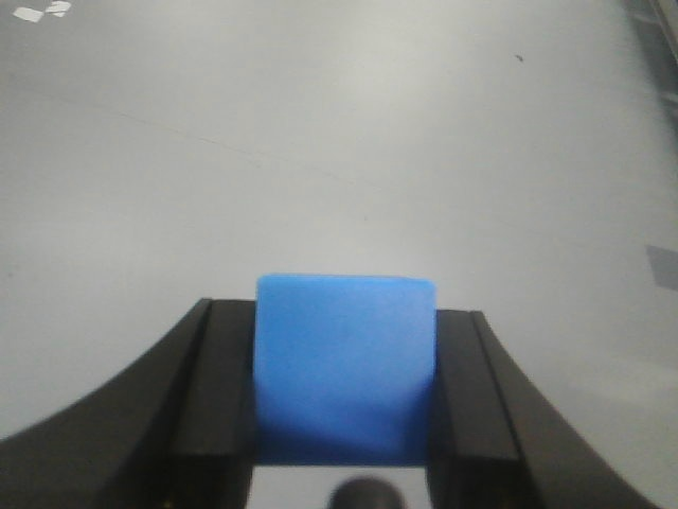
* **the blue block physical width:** 0.03 meters
